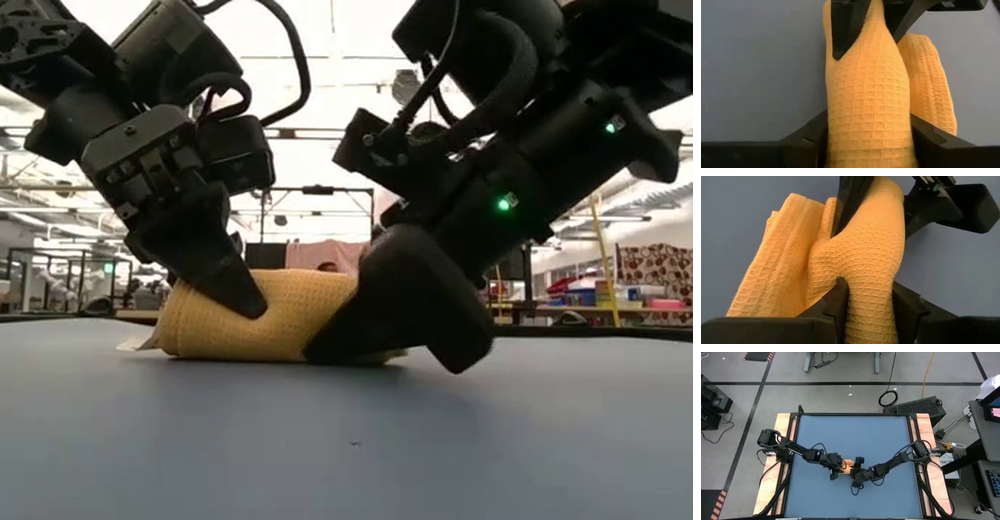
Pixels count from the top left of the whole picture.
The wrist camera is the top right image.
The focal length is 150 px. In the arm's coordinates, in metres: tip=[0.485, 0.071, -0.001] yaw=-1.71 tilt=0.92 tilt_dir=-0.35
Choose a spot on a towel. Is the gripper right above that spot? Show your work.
Towel: pixel (864, 94)
Where the gripper would land: (865, 110)
Gap right in the picture ~ -0.015 m
Gap up in the picture ~ -0.008 m (measured in the arm's xy plane; from this camera angle, the point appears above the landing spot)
Picture right, in the arm's axes = (cos(yaw), sin(yaw)) = (cos(-1.71), sin(-1.71)) = (-0.139, -0.990)
Picture up, in the arm's axes = (-sin(yaw), cos(yaw)) = (0.990, -0.139)
Move = gap right * picture right + gap up * picture up = -0.015 * (-0.139, -0.990) + (-0.008) * (0.990, -0.139) = (-0.006, 0.016) m
Target = tip + move = (0.485, 0.071) + (-0.006, 0.016) = (0.479, 0.087) m
Length of the move = sqrt((-0.006)**2 + 0.016**2) = 0.017 m
Lined up (within 0.02 m)? 0.017 < 0.02, so yes
